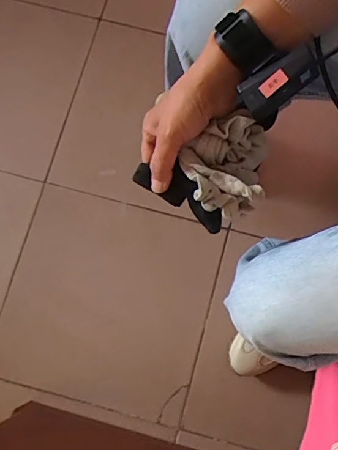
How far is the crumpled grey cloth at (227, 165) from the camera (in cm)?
42.1
